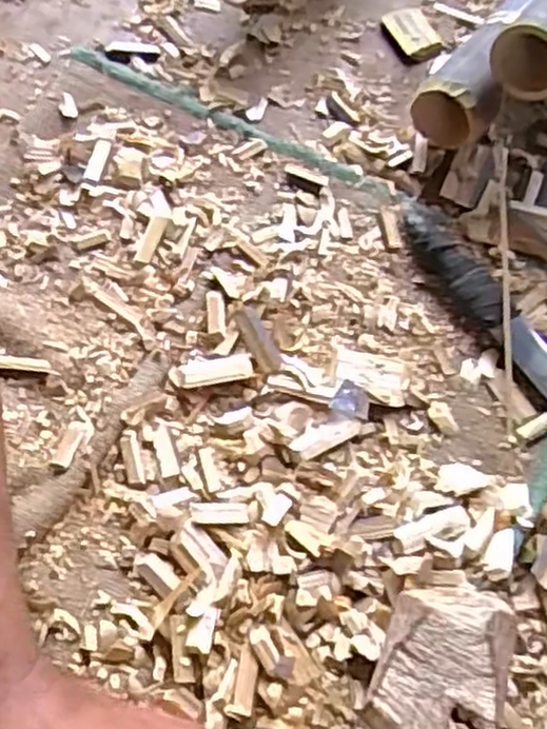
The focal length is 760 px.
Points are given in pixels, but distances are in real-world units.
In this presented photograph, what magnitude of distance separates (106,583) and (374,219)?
1.176 feet

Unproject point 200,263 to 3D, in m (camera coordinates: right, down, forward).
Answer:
(-0.059, -0.081, 0.608)

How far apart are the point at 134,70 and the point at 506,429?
45.0 cm

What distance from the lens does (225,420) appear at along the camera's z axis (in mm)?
567

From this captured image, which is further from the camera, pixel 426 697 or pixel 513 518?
pixel 513 518

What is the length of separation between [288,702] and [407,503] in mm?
156

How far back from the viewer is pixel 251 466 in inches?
21.77

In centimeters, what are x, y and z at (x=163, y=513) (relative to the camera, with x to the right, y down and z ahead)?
(-7.7, 10.4, 52.9)

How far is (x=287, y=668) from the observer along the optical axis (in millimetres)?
498

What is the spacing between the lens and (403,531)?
0.54 m

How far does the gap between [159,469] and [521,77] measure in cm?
42.5

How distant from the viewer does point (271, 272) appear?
61.0 centimetres

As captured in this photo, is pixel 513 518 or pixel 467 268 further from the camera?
pixel 467 268

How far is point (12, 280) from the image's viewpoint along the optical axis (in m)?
0.60

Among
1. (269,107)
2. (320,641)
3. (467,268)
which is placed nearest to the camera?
(320,641)

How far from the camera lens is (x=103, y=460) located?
54.4 centimetres

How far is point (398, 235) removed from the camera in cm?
63.2

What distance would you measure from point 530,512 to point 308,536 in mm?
160

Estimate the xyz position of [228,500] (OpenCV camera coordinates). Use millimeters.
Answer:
(-33, 97, 541)

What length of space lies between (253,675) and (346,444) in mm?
171

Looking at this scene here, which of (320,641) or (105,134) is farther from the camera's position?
(105,134)

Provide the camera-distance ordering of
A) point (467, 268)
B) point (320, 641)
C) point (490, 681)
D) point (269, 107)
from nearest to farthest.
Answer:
point (490, 681), point (320, 641), point (467, 268), point (269, 107)

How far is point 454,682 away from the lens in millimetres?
455
